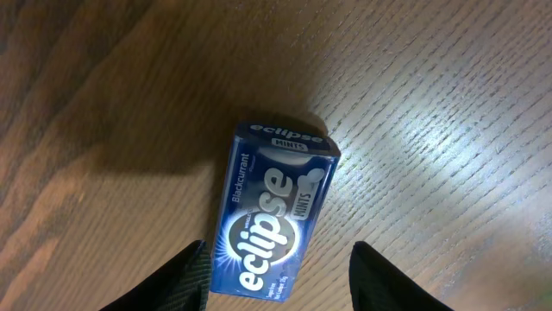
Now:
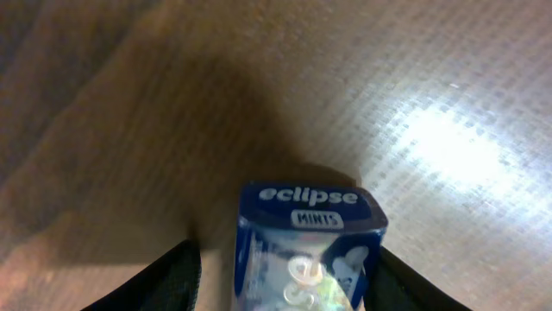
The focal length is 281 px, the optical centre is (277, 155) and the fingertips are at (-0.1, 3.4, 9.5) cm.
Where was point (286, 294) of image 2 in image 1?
[261, 201]
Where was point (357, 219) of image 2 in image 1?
[319, 149]
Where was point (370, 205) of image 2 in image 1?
[331, 145]
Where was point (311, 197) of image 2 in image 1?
[288, 134]
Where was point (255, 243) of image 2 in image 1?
[243, 156]
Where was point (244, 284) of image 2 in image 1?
[232, 188]
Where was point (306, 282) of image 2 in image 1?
[277, 192]
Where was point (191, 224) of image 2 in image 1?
[194, 152]
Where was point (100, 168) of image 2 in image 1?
[125, 108]
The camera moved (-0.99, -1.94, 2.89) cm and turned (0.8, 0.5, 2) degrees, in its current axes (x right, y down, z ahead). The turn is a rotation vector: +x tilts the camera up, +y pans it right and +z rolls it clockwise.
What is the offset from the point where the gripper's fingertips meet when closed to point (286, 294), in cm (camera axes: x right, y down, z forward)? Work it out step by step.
Same point in image 1: (261, 201)
Lens distortion: small
Without the rotation = (261, 201) rotated by (-0.8, -0.5, -2) degrees = (260, 206)
Shift in y = 206 - 294 = -88 px
Pixels from centre = 206 - 155 = 51 px
Depth = (focal length × move down - pixels from centre × move ahead) / shift = (281 × (-1.94) - 51 × 2.89) / (-88) = (-545.14 - 147.39) / (-88) = -692.53 / (-88) = 7.9 cm
Right of the camera = (x - centre x) × depth / focal length = (286 - 277) × 7.9 / 281 = 0.3 cm
Down from the camera = (y - centre y) × depth / focal length = (294 - 155) × 7.9 / 281 = 3.9 cm
Offset = (right, down, depth) - fingertips = (0.3, 3.9, 7.9) - (-0.1, 3.4, 9.5) = (0.4, 0.5, -1.6) cm
Between the fingers? yes
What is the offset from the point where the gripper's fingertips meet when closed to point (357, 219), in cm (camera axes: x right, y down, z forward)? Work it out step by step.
Same point in image 1: (319, 149)
Lens distortion: small
Without the rotation = (319, 149) rotated by (-0.8, -0.5, -2) degrees = (316, 152)
Shift in y = 152 - 219 = -67 px
Pixels from centre = 152 - 155 = -3 px
Depth = (focal length × move down - pixels from centre × move ahead) / shift = (281 × (-1.94) - (-3) × 2.89) / (-67) = (-545.14 - (-8.67)) / (-67) = -536.47 / (-67) = 8.0 cm
Right of the camera = (x - centre x) × depth / focal length = (357 - 277) × 8.0 / 281 = 2.3 cm
Down from the camera = (y - centre y) × depth / focal length = (219 - 155) × 8.0 / 281 = 1.8 cm
Offset = (right, down, depth) - fingertips = (2.3, 1.8, 8.0) - (-0.1, 3.4, 9.5) = (2.4, -1.6, -1.5) cm
Between the fingers? no
